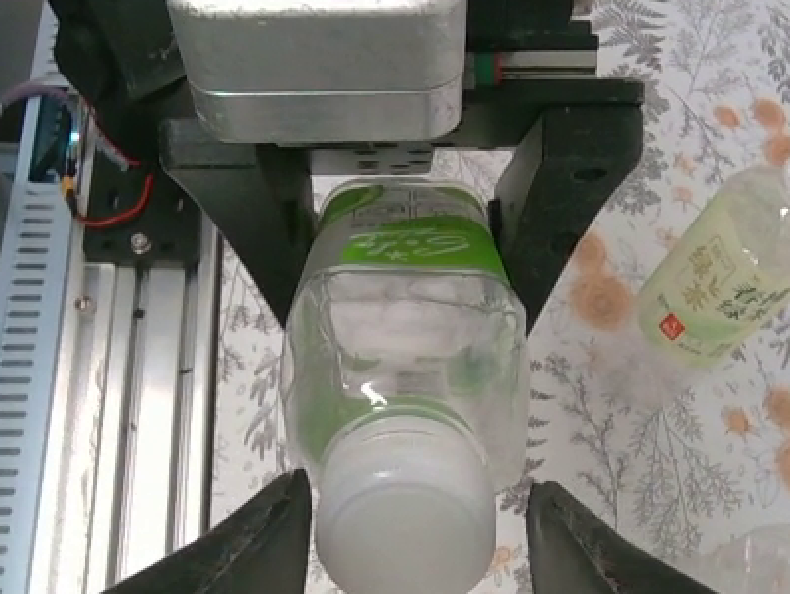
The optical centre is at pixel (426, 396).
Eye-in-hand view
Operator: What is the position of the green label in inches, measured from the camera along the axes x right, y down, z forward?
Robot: [-0.1, -1.4, 7.5]
